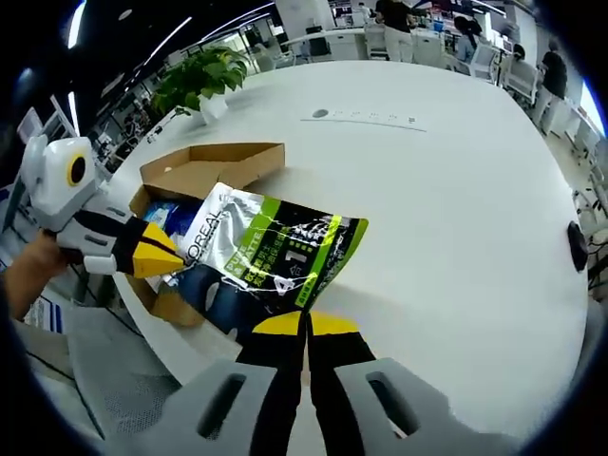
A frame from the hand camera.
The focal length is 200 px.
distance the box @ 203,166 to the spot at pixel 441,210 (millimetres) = 432
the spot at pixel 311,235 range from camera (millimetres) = 153
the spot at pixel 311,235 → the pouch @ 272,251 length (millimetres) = 33
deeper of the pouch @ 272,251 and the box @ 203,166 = box
